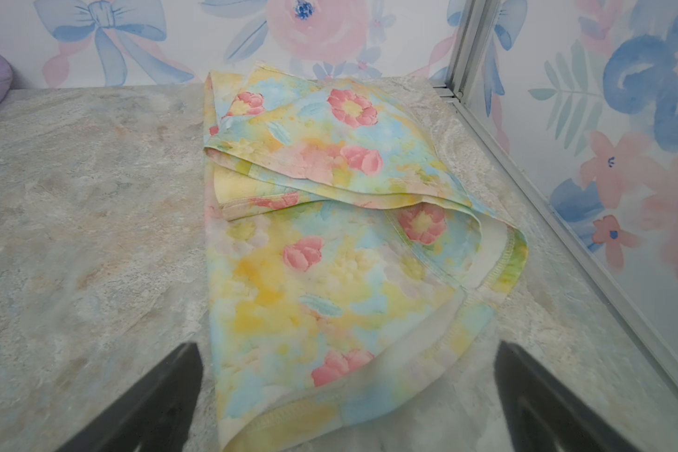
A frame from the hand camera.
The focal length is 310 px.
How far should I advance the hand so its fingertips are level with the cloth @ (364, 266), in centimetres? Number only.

11.9

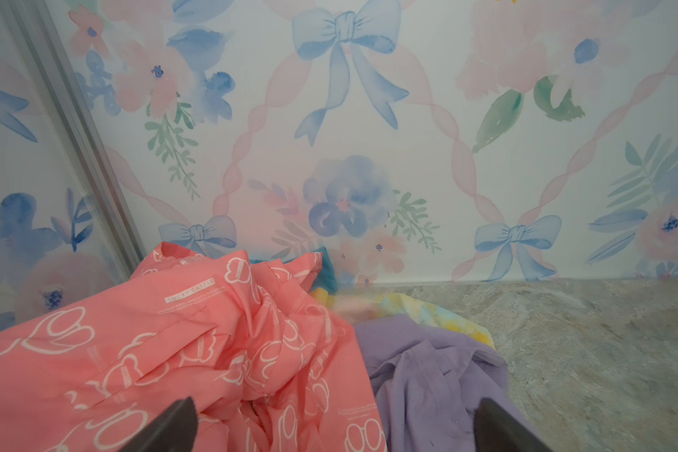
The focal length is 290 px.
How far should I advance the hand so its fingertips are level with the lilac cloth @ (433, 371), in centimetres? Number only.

16.2

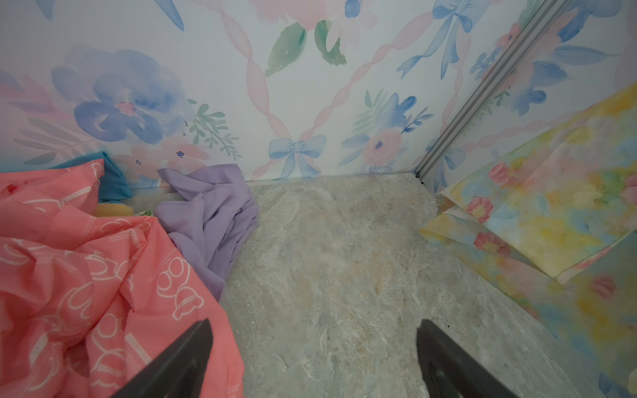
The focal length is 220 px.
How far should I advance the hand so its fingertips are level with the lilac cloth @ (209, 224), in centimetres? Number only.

21.7

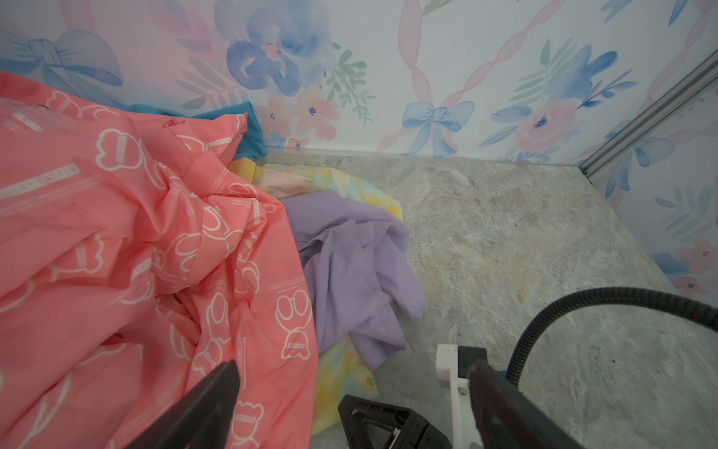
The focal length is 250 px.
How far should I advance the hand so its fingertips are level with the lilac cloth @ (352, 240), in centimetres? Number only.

21.8

